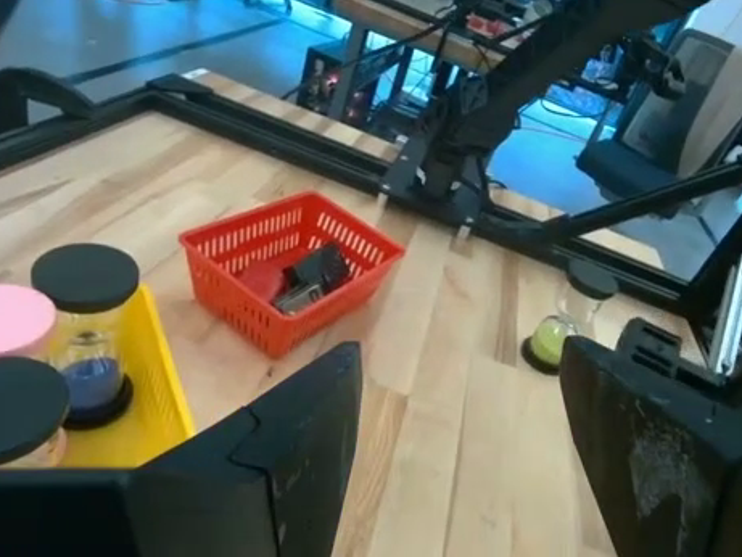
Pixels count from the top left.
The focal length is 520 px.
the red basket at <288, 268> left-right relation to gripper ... left
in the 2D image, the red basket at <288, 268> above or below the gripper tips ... above
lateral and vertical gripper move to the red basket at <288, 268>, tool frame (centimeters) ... 12.0 to the left; 8.8 down
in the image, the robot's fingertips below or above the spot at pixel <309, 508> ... above
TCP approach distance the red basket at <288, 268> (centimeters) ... 31.1
